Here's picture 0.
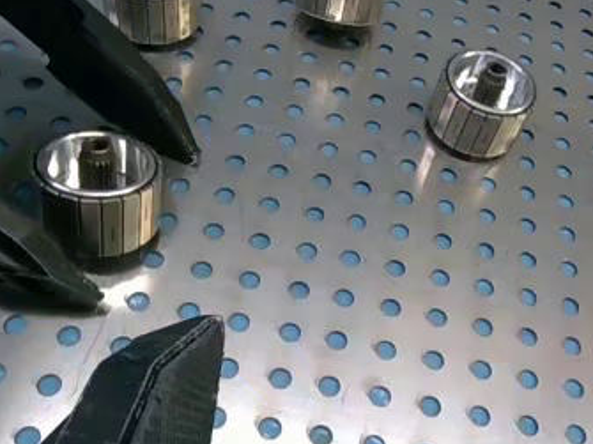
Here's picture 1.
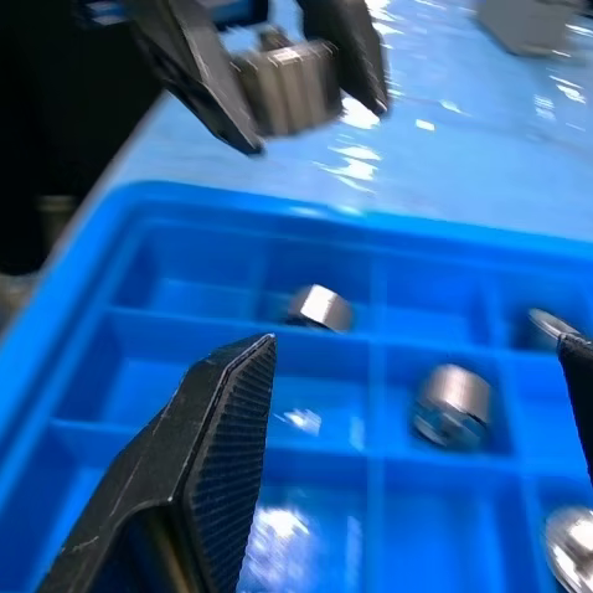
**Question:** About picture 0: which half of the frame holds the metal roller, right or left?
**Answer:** Left

